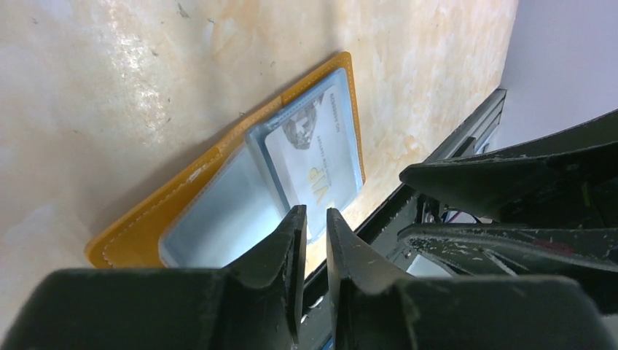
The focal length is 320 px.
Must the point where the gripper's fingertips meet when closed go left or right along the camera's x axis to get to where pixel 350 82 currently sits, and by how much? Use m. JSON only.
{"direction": "right", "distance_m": 0.022}

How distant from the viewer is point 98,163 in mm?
102

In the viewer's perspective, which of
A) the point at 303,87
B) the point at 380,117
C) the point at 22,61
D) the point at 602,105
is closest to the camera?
the point at 22,61

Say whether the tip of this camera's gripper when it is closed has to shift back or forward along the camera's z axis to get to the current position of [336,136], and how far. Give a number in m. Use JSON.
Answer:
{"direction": "forward", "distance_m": 0.037}

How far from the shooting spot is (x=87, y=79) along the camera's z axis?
9.4 cm

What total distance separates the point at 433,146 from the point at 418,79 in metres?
0.112

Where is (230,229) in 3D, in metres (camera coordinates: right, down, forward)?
(-0.038, 0.025, 0.143)

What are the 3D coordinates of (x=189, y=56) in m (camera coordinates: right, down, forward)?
(-0.046, -0.044, 0.116)

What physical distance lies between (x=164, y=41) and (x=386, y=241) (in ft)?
0.926

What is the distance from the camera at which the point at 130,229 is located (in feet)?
0.373

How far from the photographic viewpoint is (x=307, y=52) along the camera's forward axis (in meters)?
0.163

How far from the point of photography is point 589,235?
0.390 feet

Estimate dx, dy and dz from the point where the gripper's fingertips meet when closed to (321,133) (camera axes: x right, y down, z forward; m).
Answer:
(0.004, -0.042, 0.024)

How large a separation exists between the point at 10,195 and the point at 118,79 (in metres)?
0.045

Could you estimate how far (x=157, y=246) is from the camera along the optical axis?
4.79 inches

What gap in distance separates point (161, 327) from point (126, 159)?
0.314 feet

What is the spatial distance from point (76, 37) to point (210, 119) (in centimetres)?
5.1

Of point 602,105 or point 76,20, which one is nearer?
point 76,20

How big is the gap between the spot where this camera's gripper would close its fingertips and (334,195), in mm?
57

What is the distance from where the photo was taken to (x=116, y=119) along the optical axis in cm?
10.3

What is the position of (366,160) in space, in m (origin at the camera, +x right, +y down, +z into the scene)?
(0.042, -0.011, 0.249)

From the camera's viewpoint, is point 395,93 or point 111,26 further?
point 395,93

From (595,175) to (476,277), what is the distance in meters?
0.155

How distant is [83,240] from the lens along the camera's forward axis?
0.105 metres

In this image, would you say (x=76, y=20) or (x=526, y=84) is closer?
(x=76, y=20)

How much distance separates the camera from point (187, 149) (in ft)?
0.414

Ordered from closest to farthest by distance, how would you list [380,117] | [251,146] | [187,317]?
1. [187,317]
2. [251,146]
3. [380,117]
